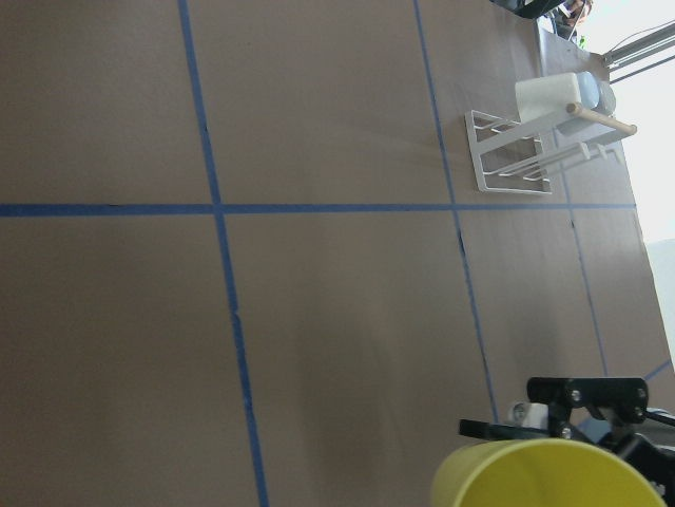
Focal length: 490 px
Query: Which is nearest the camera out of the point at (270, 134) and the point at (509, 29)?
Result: point at (270, 134)
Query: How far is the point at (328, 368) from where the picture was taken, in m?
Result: 0.539
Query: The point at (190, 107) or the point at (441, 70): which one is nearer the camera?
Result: point at (190, 107)
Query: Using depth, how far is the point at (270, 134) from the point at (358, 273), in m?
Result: 0.190
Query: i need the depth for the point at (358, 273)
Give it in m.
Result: 0.592
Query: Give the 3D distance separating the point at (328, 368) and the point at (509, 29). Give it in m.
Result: 0.808
